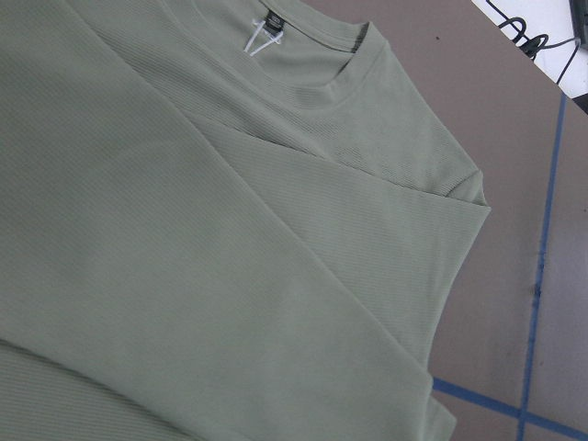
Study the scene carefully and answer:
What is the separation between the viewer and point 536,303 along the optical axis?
1.496 ft

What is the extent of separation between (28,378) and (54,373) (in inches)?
0.47

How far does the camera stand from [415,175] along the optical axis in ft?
1.27

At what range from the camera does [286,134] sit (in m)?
0.32

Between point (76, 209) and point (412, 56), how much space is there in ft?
1.07

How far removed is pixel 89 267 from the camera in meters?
0.24

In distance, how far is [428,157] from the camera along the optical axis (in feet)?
1.31

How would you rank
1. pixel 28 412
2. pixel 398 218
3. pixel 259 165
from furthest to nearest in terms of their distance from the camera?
pixel 398 218, pixel 259 165, pixel 28 412

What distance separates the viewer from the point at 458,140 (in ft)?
1.40

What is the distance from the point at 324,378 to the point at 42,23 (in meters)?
0.29

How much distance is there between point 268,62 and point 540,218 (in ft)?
1.17

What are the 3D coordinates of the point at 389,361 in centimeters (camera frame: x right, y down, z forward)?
(7.4, 10.8, 33.3)

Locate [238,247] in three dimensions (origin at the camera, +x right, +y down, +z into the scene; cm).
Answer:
(-3.8, 1.7, 28.9)

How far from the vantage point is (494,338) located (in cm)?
41.5

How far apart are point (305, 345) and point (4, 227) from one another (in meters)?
0.20

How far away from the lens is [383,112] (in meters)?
0.38

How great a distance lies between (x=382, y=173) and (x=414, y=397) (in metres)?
0.18

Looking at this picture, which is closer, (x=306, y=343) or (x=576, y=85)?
(x=306, y=343)

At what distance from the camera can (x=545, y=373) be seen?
448 millimetres

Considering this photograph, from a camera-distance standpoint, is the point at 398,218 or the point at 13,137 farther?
the point at 398,218

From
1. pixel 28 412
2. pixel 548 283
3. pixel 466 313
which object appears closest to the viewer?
pixel 28 412

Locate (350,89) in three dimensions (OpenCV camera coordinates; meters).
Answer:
(0.047, -0.113, 0.361)

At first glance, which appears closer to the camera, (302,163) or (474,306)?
(302,163)
